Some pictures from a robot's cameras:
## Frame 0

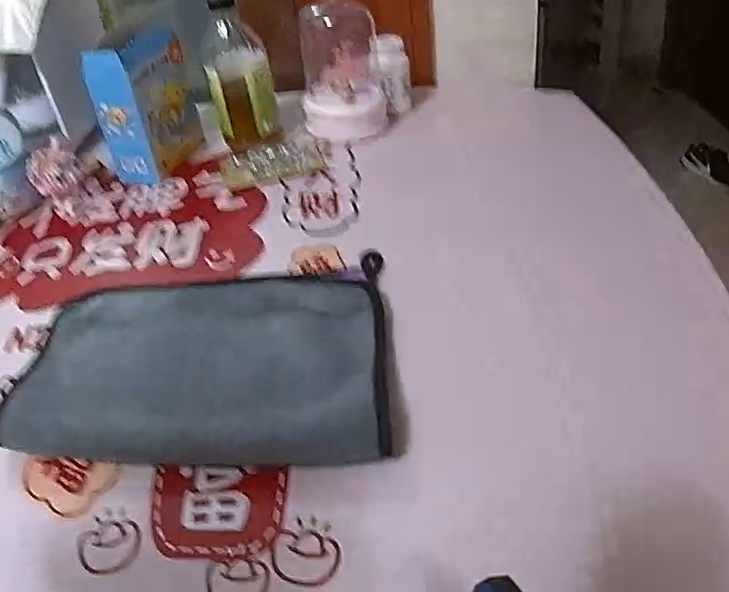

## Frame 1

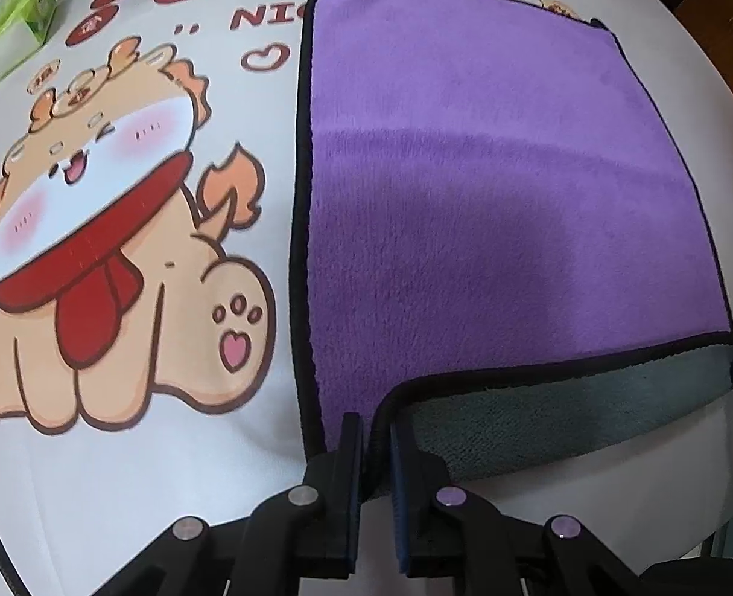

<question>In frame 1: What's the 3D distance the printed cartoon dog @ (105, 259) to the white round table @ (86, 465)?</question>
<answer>10.0 cm</answer>
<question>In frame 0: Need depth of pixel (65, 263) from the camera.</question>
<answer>54.7 cm</answer>
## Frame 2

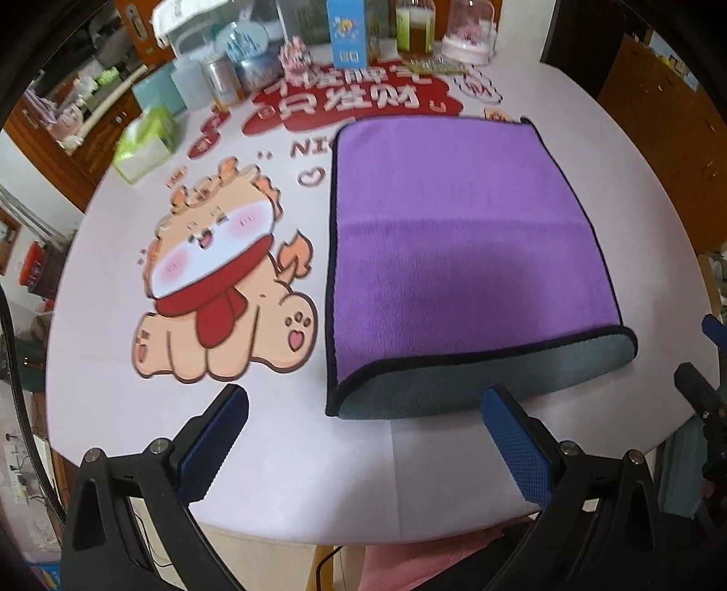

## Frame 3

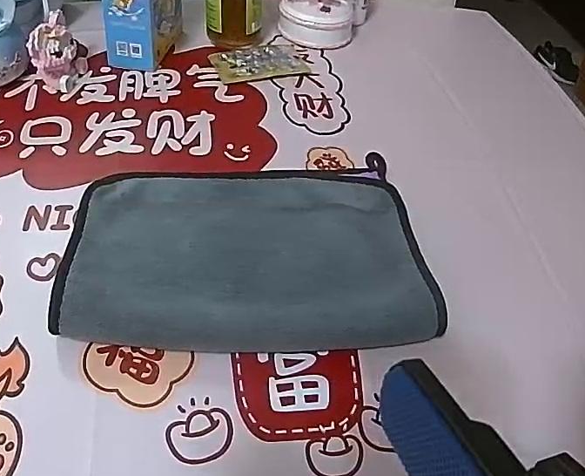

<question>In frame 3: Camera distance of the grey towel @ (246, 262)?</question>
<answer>43.1 cm</answer>
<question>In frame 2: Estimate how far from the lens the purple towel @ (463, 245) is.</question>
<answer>23.1 cm</answer>
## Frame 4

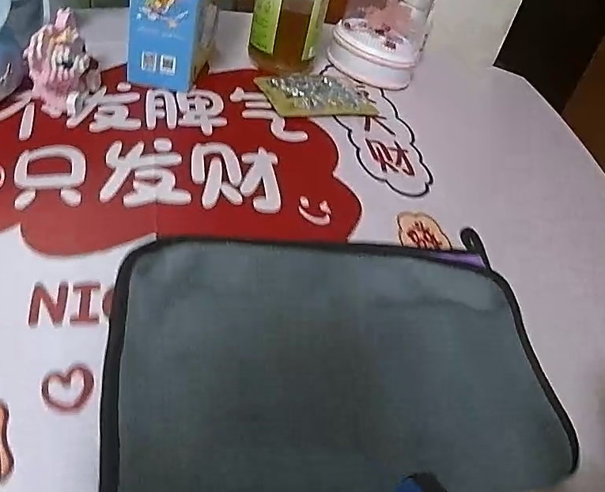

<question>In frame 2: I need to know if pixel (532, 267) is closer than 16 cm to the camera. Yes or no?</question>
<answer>no</answer>
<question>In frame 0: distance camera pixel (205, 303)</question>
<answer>47.5 cm</answer>
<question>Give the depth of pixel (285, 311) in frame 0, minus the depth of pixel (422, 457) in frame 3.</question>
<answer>35.8 cm</answer>
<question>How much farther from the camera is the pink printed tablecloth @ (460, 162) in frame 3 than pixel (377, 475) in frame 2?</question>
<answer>39.0 cm</answer>
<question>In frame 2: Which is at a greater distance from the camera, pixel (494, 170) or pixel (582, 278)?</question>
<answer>pixel (494, 170)</answer>
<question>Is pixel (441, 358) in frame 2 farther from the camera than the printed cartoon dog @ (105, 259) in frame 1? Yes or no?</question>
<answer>yes</answer>
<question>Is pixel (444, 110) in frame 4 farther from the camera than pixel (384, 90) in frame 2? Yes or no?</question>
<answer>yes</answer>
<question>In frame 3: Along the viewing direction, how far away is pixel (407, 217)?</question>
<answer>48.2 cm</answer>
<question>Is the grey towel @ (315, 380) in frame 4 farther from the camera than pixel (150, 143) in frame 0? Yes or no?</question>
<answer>no</answer>
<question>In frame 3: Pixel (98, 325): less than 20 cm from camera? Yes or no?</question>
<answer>no</answer>
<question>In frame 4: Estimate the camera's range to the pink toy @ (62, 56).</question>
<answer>35.6 cm</answer>
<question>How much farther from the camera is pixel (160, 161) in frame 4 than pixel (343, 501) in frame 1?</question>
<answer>30.5 cm</answer>
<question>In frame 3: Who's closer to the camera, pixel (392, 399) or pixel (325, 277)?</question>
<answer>pixel (392, 399)</answer>
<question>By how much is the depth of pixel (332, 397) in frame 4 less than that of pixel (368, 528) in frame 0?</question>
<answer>6.8 cm</answer>
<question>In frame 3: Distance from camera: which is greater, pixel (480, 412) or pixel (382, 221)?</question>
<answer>pixel (382, 221)</answer>
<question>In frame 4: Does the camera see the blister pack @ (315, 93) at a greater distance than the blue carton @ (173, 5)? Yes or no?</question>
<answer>yes</answer>
